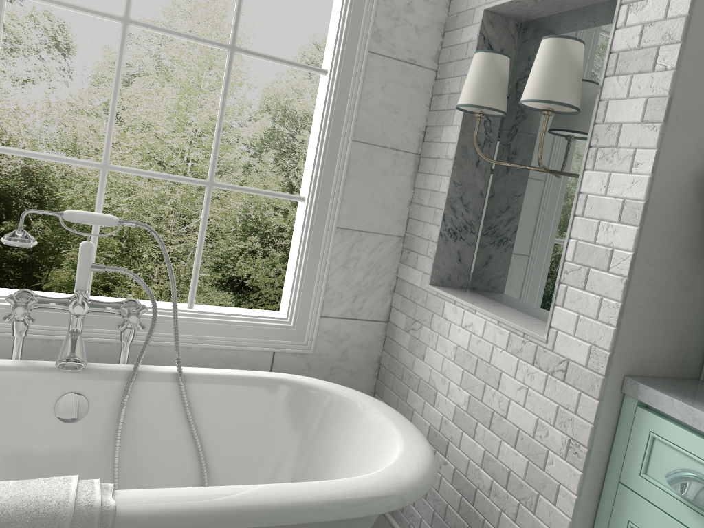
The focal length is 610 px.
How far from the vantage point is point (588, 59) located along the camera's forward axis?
2052mm

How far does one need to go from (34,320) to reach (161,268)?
5535mm

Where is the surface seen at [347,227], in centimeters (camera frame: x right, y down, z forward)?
(-2, -4, 257)

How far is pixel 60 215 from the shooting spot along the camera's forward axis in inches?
78.3

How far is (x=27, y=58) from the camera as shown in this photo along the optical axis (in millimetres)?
6417

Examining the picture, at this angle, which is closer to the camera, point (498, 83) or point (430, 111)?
point (498, 83)

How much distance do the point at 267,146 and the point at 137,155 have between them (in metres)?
1.53

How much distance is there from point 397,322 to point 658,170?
52.9 inches

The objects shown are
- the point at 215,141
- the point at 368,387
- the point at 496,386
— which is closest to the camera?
the point at 496,386

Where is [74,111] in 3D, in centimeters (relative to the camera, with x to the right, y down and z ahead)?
(-304, -139, 667)

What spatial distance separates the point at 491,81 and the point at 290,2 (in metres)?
5.87

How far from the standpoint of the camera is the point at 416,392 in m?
2.43

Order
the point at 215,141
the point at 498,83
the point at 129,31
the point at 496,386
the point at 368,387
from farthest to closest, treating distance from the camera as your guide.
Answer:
the point at 129,31 → the point at 368,387 → the point at 215,141 → the point at 498,83 → the point at 496,386

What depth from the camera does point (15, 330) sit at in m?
1.98

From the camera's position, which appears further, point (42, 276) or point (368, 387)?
point (42, 276)

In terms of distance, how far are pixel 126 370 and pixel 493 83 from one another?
1.59 meters

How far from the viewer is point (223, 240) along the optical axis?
752cm

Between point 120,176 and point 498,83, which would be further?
point 120,176

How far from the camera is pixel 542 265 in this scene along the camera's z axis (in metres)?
2.13

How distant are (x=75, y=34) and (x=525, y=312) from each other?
20.3ft

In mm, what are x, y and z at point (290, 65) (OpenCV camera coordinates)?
(-242, -680, 2398)

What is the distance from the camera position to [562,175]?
2.09 meters

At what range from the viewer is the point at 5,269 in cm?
666
